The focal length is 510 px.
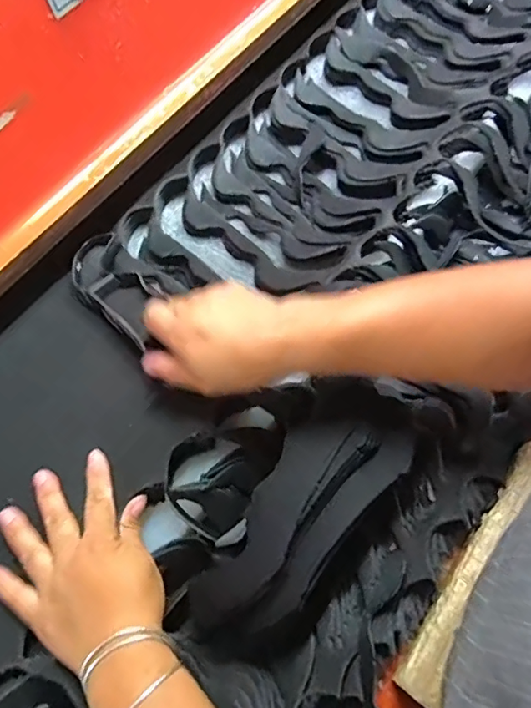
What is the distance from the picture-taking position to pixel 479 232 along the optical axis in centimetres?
55.4

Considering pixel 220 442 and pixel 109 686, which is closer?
pixel 109 686

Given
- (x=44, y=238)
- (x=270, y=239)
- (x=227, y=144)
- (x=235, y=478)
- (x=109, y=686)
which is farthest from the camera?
(x=227, y=144)

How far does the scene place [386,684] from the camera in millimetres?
385

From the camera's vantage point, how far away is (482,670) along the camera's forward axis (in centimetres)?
23.2

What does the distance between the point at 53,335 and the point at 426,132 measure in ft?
1.515

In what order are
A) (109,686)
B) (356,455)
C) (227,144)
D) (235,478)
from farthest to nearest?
1. (227,144)
2. (235,478)
3. (356,455)
4. (109,686)

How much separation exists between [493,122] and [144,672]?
62.0 centimetres

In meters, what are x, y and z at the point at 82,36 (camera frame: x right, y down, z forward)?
(-0.157, -0.272, 0.437)

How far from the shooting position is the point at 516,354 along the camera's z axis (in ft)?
1.137

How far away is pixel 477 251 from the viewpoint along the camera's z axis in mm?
559

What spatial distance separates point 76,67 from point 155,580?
0.435 metres

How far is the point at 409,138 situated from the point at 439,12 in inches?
9.08

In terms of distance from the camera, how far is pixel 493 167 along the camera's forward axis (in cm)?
56.2

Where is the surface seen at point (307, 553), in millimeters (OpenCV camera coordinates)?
(32, 150, 383)

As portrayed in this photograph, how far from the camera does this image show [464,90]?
1.929 ft

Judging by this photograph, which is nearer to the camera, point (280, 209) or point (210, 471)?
point (210, 471)

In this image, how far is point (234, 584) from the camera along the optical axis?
0.373 metres

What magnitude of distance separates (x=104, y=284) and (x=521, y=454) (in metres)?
0.405

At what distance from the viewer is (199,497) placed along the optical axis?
0.423 metres

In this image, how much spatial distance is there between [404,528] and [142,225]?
40.5 centimetres

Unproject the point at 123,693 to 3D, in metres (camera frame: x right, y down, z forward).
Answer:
(-0.090, 0.214, 0.322)
